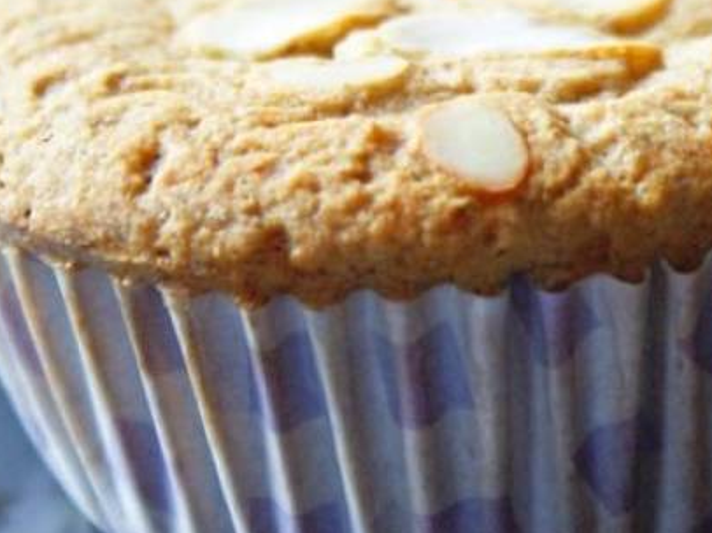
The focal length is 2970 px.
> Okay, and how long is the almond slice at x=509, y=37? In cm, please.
1.8
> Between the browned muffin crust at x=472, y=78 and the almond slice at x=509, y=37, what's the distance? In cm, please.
0.5
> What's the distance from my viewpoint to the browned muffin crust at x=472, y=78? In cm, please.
18.0
